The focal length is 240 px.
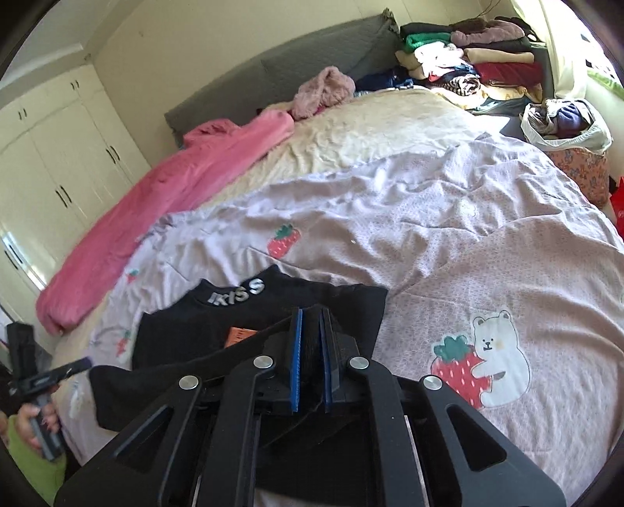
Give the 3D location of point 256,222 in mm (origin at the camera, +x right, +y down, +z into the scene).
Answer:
(-98, -61, 435)

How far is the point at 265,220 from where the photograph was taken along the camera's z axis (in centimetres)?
42.4

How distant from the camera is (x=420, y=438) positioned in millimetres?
49

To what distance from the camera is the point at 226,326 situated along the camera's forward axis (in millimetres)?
279

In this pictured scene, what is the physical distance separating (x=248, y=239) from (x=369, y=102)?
3.427ft

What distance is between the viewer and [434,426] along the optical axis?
0.045 m

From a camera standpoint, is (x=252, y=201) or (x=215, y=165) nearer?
(x=252, y=201)

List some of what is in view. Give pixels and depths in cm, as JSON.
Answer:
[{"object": "bed", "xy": [468, 241], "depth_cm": 22.2}, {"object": "pink blanket", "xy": [163, 202], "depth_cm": 76.9}, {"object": "headboard", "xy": [273, 78], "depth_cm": 146.6}]

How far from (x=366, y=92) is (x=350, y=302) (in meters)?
1.545

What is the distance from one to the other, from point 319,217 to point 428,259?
17.6 centimetres

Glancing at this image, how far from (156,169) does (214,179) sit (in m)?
0.500

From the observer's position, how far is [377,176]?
1.311 ft

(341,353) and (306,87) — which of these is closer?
(341,353)

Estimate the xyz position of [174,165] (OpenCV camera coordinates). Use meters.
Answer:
(-0.607, -0.406, 0.895)

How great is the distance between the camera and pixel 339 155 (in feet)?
1.966

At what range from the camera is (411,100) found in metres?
0.803

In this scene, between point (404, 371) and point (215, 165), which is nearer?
point (404, 371)

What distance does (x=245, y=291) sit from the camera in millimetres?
309
